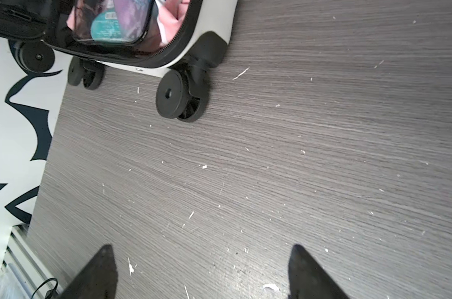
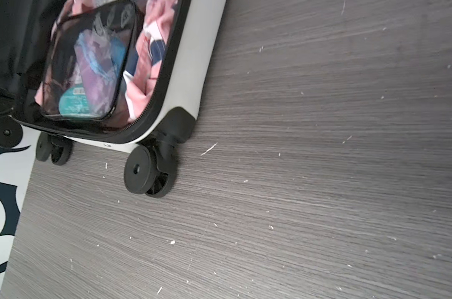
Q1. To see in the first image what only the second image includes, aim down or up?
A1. up

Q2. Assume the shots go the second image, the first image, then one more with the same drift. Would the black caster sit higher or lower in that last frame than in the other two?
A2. higher

